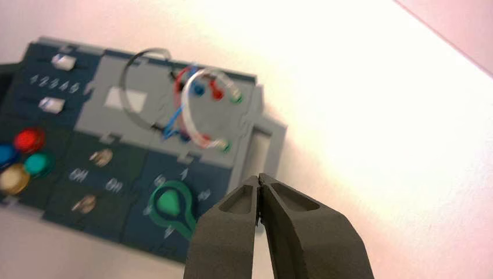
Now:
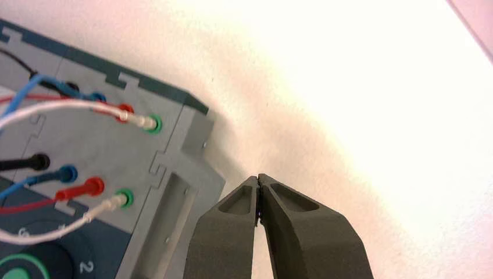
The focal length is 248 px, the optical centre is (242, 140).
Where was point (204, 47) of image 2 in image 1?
[248, 61]
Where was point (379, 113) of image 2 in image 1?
[379, 86]
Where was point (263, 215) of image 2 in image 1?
on the gripper
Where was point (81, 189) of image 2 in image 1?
[196, 143]
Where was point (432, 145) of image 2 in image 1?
[422, 102]
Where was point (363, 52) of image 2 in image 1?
[358, 48]
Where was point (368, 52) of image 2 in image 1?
[362, 47]
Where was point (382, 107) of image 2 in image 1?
[380, 81]
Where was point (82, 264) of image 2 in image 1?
[201, 194]
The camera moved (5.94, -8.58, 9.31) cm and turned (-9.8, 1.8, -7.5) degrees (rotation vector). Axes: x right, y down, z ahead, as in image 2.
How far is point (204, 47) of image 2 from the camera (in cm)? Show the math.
Match in image 1: (248, 61)
Lens distortion: small
Corrected for the turn = (248, 61) rotated by (9.8, -1.8, 7.5) degrees = (254, 12)
Disparity in x = 254 - 204 = 50 px
Pixels from centre = 254 - 242 = 12 px
Depth = (focal length × move right - pixels from centre × move ahead) / disparity = (248 × 5.94 - 12 × 9.31) / 50 = (1473.12 - 111.72) / 50 = 1361.4 / 50 = 27.2 cm
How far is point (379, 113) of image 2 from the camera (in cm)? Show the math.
Match in image 1: (379, 86)
Lens distortion: small
Corrected for the turn = (379, 86) rotated by (9.8, -1.8, 7.5) degrees = (384, 60)
Disparity in y = 60 - 113 = -53 px
Pixels from centre = 60 - 140 = -80 px
Depth = (focal length × move down - pixels from centre × move ahead) / disparity = (248 × (-8.58) - (-80) × 9.31) / (-53) = (-2127.84 - (-744.8)) / (-53) = -1383.04 / (-53) = 26.1 cm
